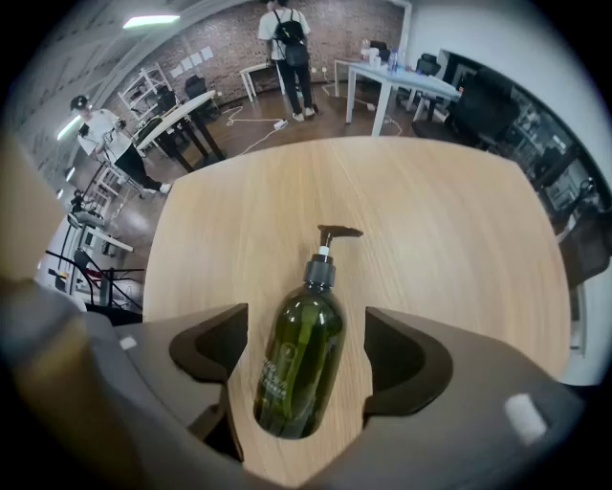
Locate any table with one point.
x=239, y=221
